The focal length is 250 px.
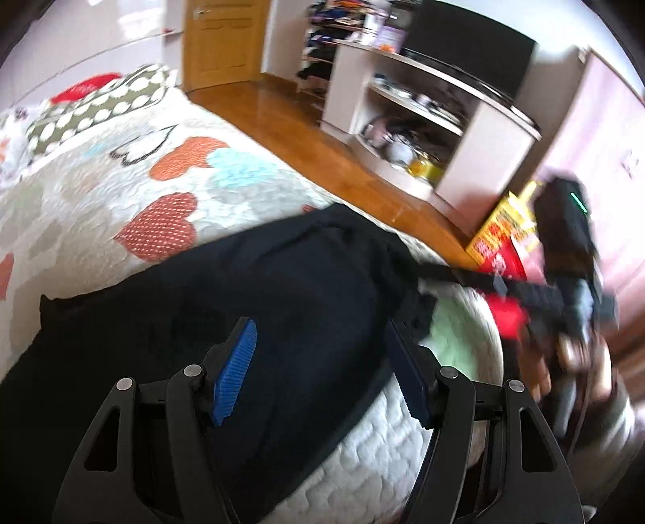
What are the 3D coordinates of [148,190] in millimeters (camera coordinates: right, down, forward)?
(-198, -84, 229)

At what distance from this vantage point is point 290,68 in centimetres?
205.0

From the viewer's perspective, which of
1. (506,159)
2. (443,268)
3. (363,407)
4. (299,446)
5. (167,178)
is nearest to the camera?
(299,446)

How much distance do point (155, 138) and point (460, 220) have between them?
1318 mm

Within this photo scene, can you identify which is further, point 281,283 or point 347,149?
point 347,149

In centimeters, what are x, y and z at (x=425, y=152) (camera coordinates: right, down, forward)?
(57.0, -59.9, 115.2)

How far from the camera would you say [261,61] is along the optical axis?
2205 millimetres

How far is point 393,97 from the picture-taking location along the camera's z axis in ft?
3.331

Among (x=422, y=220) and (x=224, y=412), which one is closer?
(x=224, y=412)

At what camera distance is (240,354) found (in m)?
0.092

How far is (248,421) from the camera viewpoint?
0.413 ft

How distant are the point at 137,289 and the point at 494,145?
1266 millimetres

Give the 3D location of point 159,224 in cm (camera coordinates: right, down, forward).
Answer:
(-15.9, -3.9, 20.7)

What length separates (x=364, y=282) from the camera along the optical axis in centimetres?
18.8

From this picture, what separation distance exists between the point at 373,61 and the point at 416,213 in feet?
2.949

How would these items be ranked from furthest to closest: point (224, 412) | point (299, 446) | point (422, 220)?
point (422, 220)
point (299, 446)
point (224, 412)

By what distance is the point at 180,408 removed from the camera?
0.176 feet

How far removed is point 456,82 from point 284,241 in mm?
1158

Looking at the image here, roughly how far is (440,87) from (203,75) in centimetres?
233.5

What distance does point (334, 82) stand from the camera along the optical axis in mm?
1261

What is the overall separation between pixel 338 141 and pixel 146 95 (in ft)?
4.354

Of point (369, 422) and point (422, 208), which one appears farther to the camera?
point (422, 208)

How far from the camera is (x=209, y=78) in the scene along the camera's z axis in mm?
1964
